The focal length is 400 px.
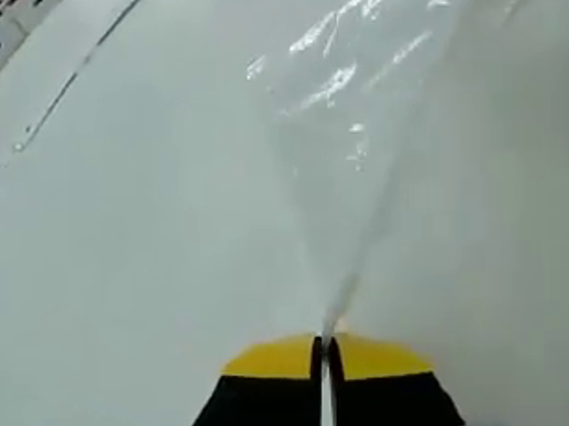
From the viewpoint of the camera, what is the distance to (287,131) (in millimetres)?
237

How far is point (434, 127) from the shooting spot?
0.635 ft

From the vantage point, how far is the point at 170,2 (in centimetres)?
44.9

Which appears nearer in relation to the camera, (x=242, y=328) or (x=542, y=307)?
(x=542, y=307)

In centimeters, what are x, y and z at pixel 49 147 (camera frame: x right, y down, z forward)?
(-27.0, -6.3, 38.7)

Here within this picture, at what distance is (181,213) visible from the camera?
242 mm

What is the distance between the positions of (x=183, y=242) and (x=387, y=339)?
13.1 cm

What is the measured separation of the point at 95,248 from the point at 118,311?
0.06m

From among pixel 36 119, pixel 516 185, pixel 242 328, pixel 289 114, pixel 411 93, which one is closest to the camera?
pixel 516 185

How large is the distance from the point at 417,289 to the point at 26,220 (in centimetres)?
35.7

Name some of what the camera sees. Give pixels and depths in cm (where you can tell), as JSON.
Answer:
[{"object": "clear zip bag", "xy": [410, 105]}, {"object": "white table", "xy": [121, 207], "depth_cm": 27.2}]

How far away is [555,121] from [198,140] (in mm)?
227

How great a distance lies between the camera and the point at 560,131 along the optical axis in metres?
0.16

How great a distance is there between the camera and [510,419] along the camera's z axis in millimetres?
118

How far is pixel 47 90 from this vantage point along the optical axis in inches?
19.54

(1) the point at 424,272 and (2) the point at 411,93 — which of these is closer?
(1) the point at 424,272

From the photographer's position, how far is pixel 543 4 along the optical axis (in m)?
0.20

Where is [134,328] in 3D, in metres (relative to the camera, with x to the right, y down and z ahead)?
(-0.088, 0.070, 0.214)
